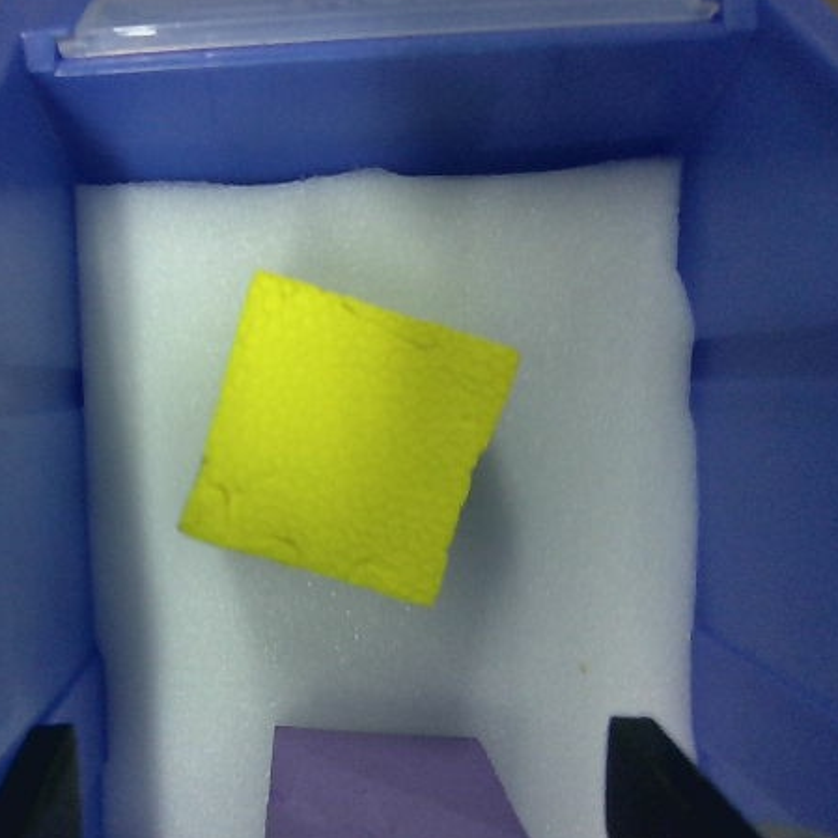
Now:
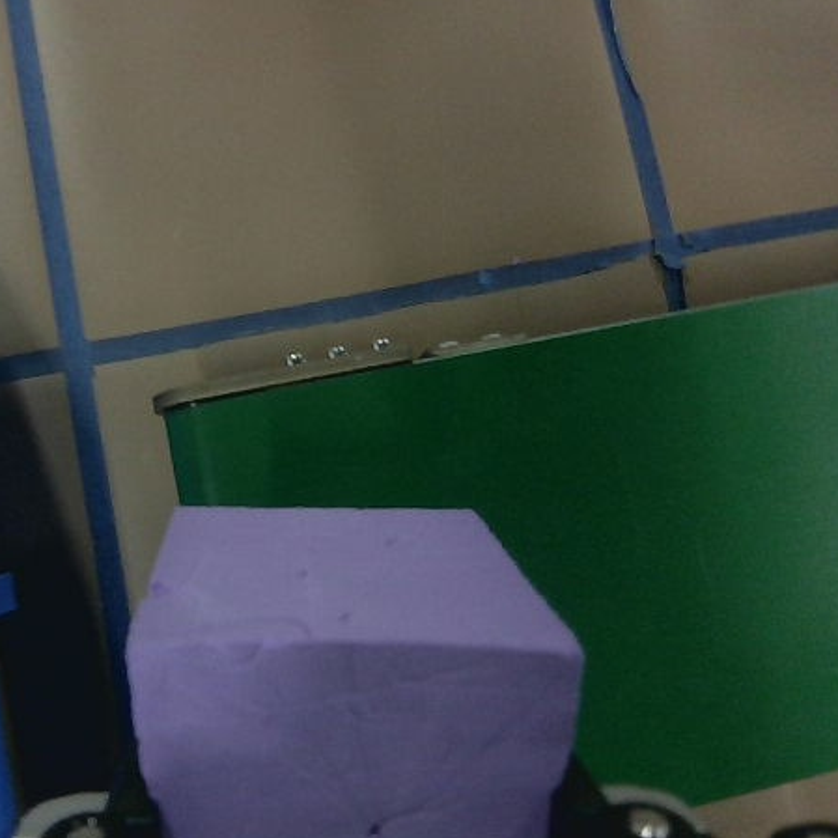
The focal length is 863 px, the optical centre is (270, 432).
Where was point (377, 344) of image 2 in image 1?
out of view
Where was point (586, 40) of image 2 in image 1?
out of view
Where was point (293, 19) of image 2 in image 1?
out of view
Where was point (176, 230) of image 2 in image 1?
out of view
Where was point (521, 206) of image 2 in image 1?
out of view
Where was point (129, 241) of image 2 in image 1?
out of view
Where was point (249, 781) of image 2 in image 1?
out of view
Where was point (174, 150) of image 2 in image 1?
out of view
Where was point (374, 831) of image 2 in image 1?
out of view
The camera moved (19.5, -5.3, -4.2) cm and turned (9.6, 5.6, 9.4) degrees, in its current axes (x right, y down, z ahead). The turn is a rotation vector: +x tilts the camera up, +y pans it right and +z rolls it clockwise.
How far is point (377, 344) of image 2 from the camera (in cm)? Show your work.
Match in image 1: out of view, so can't triangulate
Depth ≈ 33.8 cm
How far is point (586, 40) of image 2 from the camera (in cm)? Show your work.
Match in image 1: out of view, so can't triangulate
Depth ≈ 36.0 cm
